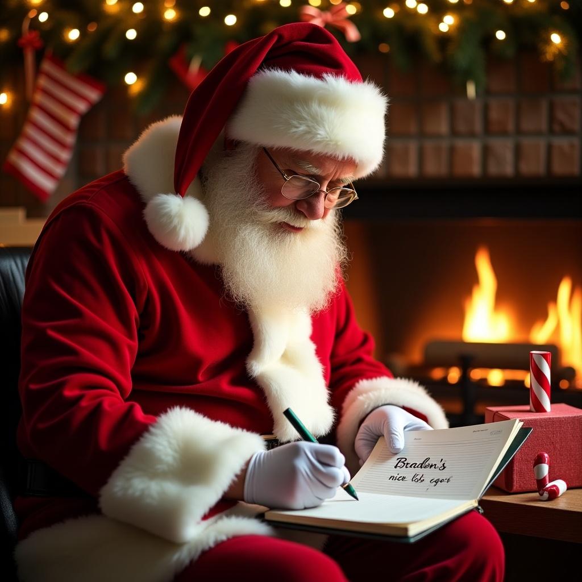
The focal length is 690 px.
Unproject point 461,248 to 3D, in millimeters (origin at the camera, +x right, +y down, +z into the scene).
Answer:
(769, -191, 3111)

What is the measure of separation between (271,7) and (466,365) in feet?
5.45

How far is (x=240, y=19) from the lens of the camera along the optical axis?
2793 millimetres

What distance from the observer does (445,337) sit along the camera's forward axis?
3.18 meters

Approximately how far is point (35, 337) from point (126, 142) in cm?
212

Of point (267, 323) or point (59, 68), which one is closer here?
point (267, 323)

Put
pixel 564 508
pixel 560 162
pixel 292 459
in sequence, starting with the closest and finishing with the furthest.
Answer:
1. pixel 292 459
2. pixel 564 508
3. pixel 560 162

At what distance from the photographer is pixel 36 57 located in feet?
10.1

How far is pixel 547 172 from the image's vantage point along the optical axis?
2.72m

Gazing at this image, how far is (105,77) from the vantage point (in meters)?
2.98

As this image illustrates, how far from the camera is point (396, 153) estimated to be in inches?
111

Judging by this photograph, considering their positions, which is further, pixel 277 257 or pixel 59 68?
pixel 59 68

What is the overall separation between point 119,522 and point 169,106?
7.45 ft

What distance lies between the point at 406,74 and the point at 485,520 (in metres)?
2.05

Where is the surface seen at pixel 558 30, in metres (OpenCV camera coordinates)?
(0.99, -0.96, 2.54)

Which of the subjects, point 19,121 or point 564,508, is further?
point 19,121

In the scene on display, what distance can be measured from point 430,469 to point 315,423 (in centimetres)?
25

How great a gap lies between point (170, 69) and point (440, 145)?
3.88ft

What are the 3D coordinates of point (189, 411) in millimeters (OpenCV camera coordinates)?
(-162, 192, 1099)

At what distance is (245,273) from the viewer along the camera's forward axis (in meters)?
1.30

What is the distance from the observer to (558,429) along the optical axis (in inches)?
52.9

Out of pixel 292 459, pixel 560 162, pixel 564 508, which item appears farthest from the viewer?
pixel 560 162

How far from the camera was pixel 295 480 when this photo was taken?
1010mm
